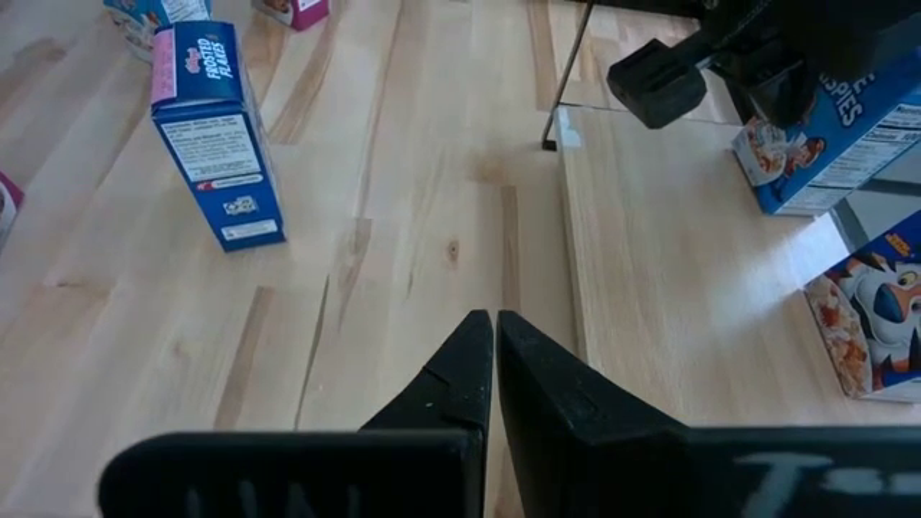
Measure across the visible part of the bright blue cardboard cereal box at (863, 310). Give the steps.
Actual size ≈ 8.2 cm
Edge pixels: (863, 246), (863, 397)
Apparent size = 397 - 246 = 151 px
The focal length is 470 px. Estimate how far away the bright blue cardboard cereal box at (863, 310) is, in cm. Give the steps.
Depth = focal length × actual size / apparent size = 470 × 8.2 / 151 = 25.5 cm
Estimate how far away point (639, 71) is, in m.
0.258
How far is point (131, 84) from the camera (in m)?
0.392
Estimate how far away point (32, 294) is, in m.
0.285
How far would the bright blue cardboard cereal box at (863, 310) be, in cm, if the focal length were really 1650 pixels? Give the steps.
Depth = focal length × actual size / apparent size = 1650 × 8.2 / 151 = 89.6 cm
